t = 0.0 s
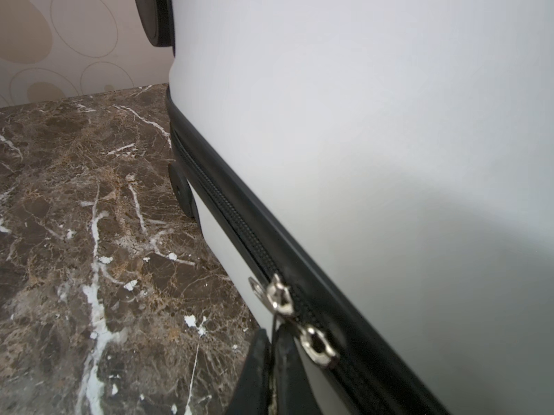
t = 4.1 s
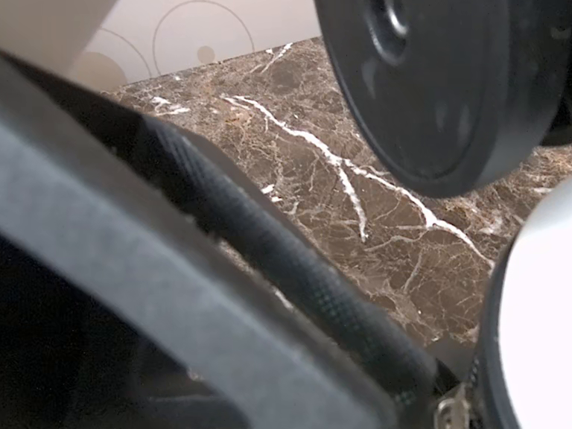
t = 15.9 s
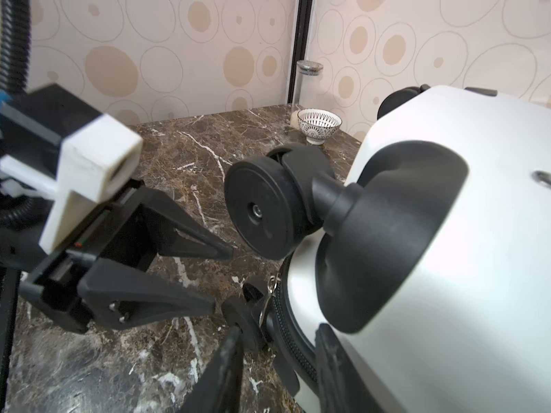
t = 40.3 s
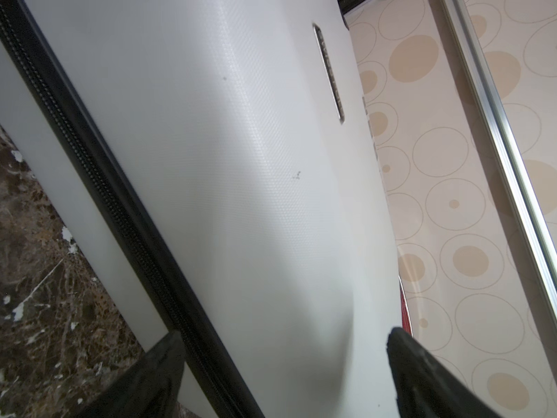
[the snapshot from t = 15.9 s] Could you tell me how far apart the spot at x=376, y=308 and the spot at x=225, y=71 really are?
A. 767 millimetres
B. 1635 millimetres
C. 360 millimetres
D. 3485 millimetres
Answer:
A.
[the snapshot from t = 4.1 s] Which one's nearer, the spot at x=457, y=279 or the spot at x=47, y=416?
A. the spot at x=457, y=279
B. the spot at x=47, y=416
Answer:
B.
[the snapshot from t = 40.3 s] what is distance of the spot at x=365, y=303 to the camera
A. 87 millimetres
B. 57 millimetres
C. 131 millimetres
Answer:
C.
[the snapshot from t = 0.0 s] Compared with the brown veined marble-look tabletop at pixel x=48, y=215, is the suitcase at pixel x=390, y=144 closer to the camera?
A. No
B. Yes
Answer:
B.
